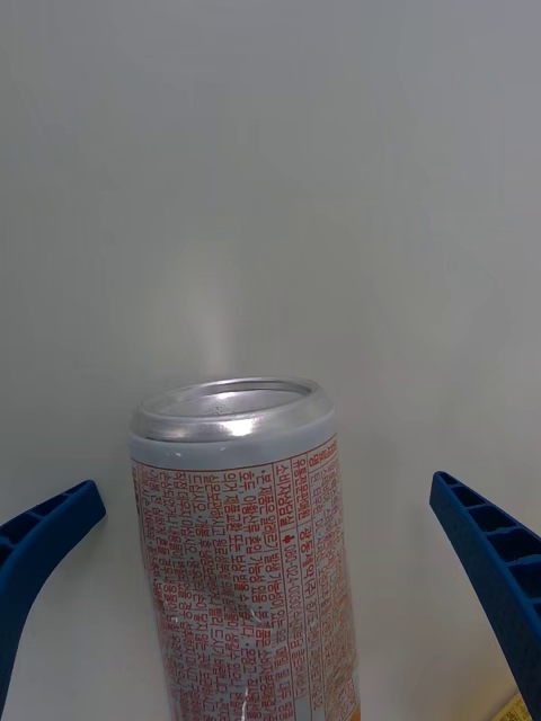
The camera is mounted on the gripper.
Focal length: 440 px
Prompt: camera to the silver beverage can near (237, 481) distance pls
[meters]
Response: Estimated at 0.090 metres.

